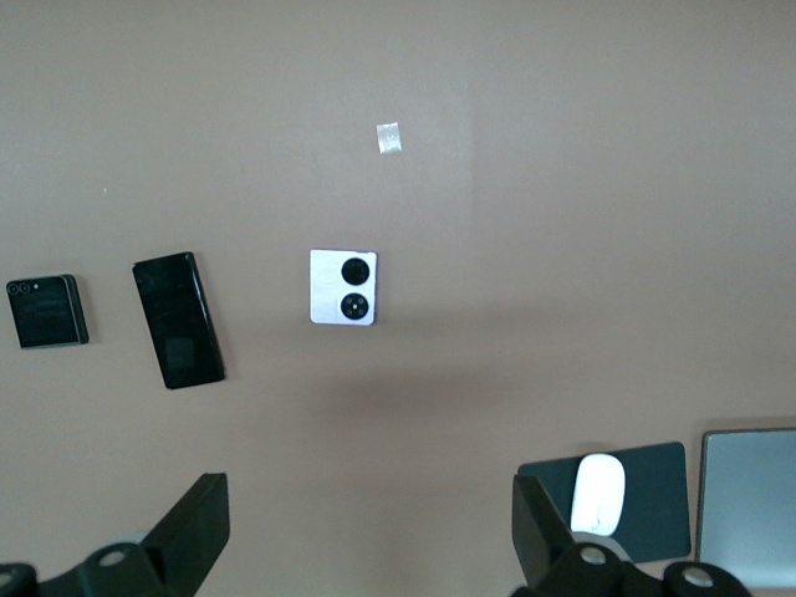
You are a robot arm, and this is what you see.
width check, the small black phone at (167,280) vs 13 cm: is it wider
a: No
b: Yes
a
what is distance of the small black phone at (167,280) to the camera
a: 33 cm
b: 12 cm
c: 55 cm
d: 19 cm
c
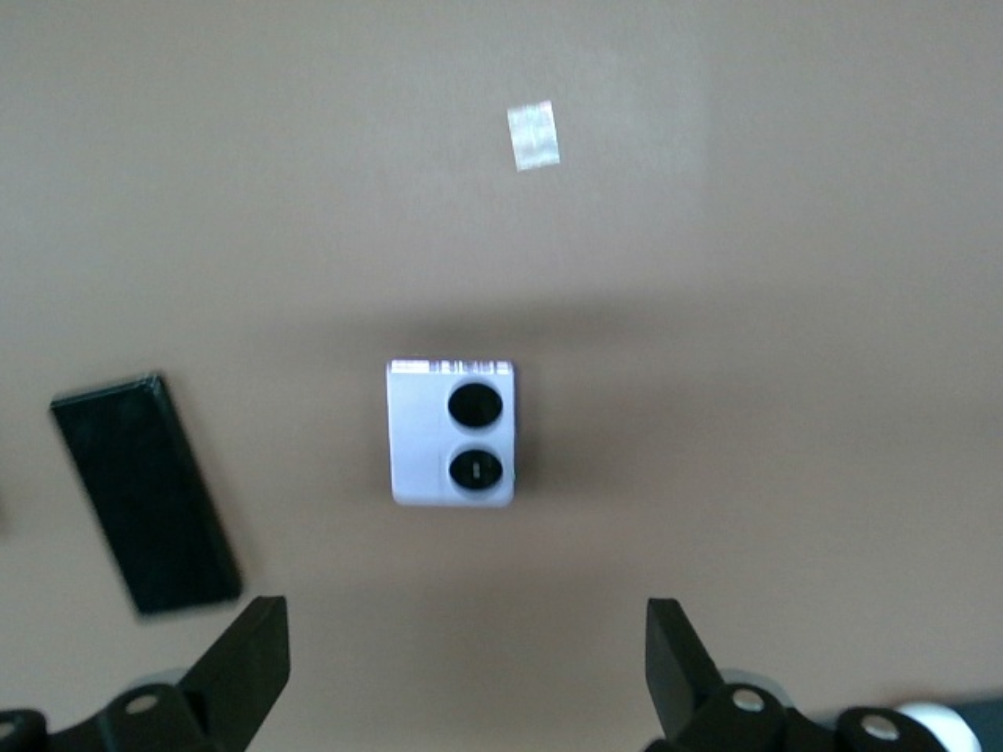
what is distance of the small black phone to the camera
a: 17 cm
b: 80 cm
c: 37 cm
c
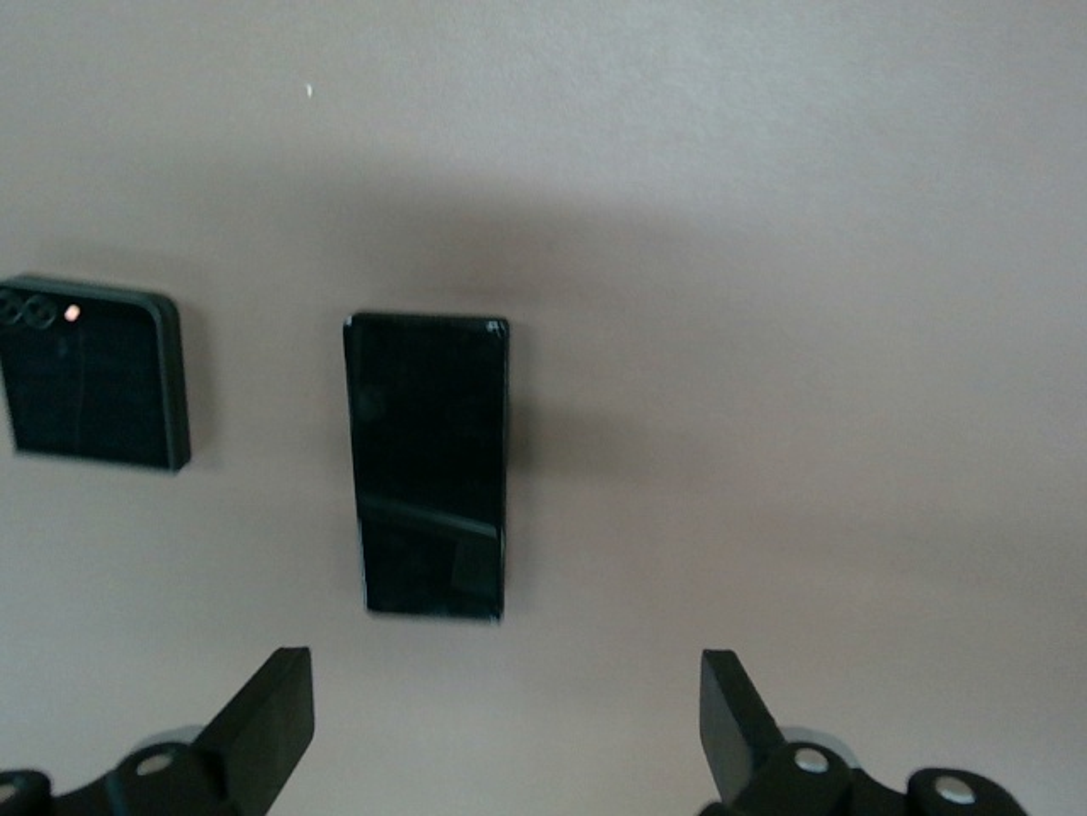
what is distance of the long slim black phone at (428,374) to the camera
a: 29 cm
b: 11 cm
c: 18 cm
a
